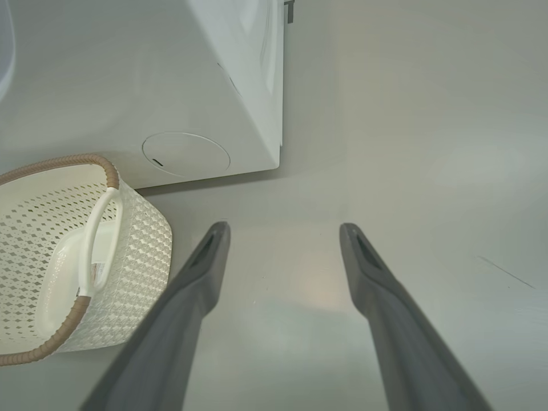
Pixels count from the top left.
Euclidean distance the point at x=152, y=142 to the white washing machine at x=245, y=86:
129 millimetres
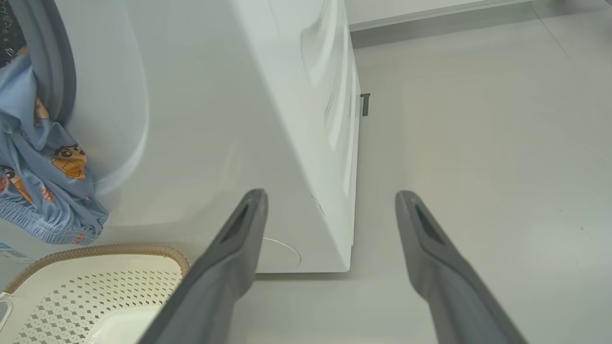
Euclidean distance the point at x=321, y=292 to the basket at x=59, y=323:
370 millimetres
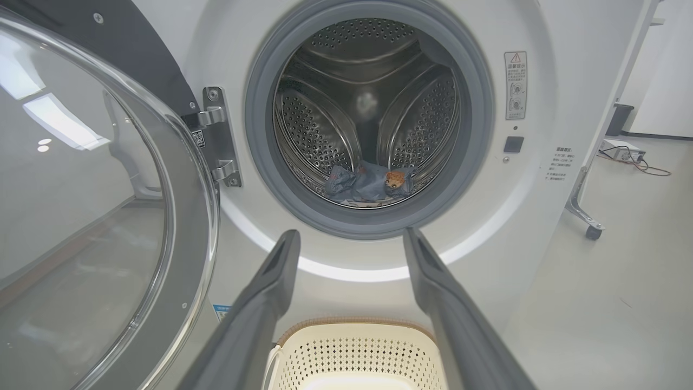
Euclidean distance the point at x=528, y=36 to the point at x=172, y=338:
470 millimetres
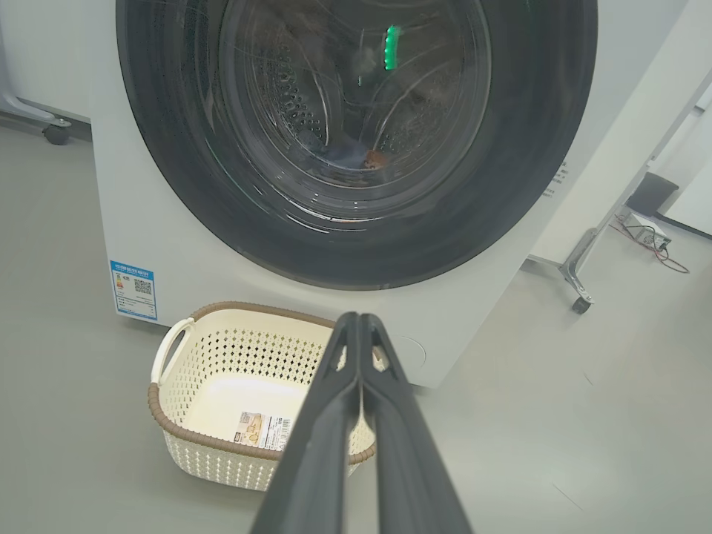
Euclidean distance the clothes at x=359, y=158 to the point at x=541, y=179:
201 millimetres
